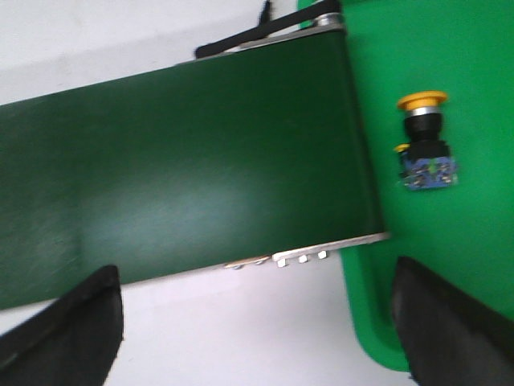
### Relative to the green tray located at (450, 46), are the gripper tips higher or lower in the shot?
In the shot, the gripper tips appear lower than the green tray located at (450, 46).

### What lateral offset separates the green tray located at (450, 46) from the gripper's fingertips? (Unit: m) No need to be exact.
0.17 m right to line up with the green tray located at (450, 46).

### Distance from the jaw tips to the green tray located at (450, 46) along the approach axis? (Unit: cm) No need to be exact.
28 cm from the fingertips.

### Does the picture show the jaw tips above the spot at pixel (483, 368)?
Yes.

